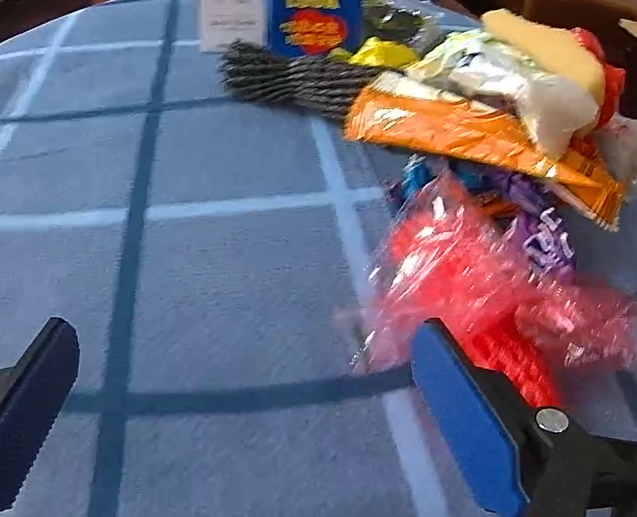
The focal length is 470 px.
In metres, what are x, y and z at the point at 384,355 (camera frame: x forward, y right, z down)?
(0.188, 0.027, 0.039)

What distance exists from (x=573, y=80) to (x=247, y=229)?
17.5 centimetres

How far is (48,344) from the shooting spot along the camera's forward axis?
0.090 m

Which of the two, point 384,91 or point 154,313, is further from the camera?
point 384,91

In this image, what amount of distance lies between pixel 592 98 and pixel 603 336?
0.322 ft

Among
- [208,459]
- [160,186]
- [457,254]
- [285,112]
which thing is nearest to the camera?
[208,459]

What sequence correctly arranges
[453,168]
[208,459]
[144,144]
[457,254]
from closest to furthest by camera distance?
[208,459], [457,254], [453,168], [144,144]

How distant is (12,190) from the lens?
0.224 metres

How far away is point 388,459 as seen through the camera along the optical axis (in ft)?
0.513

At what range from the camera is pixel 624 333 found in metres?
0.147

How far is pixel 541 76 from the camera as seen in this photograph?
176mm

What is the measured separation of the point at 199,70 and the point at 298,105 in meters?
0.089

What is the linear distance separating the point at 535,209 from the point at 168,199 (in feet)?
0.596

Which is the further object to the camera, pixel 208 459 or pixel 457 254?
pixel 457 254

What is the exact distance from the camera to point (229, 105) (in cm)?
29.9

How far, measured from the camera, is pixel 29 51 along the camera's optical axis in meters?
0.328

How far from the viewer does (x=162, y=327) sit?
0.610ft

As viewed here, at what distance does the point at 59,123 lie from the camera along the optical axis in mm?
270

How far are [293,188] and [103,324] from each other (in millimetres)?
122

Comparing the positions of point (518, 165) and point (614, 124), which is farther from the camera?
point (614, 124)

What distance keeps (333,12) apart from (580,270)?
250mm

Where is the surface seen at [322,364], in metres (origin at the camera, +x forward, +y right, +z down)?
(0.184, 0.002, 0.042)

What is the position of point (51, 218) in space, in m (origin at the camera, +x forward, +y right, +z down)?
(0.216, -0.137, -0.018)
